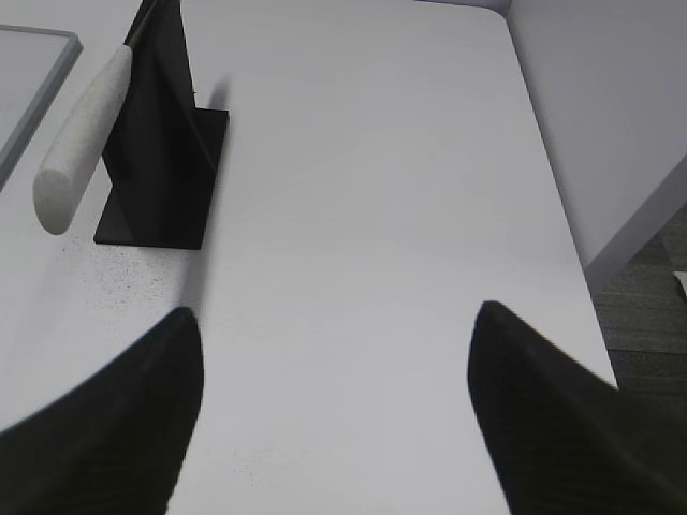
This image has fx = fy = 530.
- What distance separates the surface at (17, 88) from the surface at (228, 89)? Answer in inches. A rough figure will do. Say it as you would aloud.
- seven inches
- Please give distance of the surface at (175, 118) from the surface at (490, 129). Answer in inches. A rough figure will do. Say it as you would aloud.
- twelve inches
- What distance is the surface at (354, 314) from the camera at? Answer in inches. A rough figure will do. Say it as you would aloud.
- fifteen inches
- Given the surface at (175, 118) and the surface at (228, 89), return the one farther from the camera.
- the surface at (228, 89)
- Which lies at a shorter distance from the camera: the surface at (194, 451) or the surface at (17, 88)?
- the surface at (194, 451)
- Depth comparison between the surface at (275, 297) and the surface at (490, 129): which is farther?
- the surface at (490, 129)
